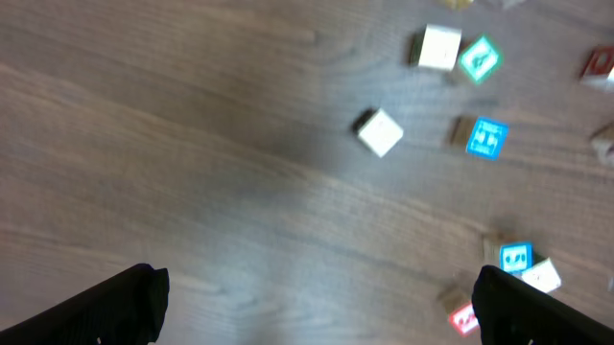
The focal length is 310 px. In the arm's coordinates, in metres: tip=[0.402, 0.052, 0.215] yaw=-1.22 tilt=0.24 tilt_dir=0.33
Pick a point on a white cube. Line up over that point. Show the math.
White cube: at (380, 132)
Where the gripper would land: (306, 158)
Offset right in the image ≈ 0.065 m
Offset up in the image ≈ 0.029 m
Image right, in the arm's axes = (cos(yaw), sin(yaw)) = (cos(-1.22), sin(-1.22)) = (0.344, -0.939)
Image up, in the arm's axes = (-sin(yaw), cos(yaw)) = (0.939, 0.344)
Move = offset right × image right + offset up × image up = 0.065 × (0.344, -0.939) + 0.029 × (0.939, 0.344) = (0.050, -0.051) m
Goal = tip + move = (0.402, 0.052) + (0.050, -0.051) = (0.452, 0.001) m
Distance to move = √(0.050² + (-0.051)²) = 0.071 m
Lined up before moving (within 0.02 m)? 0.071 ≥ 0.02, so no
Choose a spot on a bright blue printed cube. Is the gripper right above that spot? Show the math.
Bright blue printed cube: at (486, 139)
Where the gripper would land: (306, 158)
Offset right in the image ≈ 0.160 m
Offset up in the image ≈ 0.024 m
Image right, in the arm's axes = (cos(yaw), sin(yaw)) = (cos(-1.22), sin(-1.22)) = (0.344, -0.939)
Image up, in the arm's axes = (-sin(yaw), cos(yaw)) = (0.939, 0.344)
Move = offset right × image right + offset up × image up = 0.160 × (0.344, -0.939) + 0.024 × (0.939, 0.344) = (0.078, -0.142) m
Goal = tip + move = (0.402, 0.052) + (0.078, -0.142) = (0.480, -0.090) m
Distance to move = √(0.078² + (-0.142)²) = 0.162 m
Lined up (within 0.02 m)? 0.162 ≥ 0.02, so no
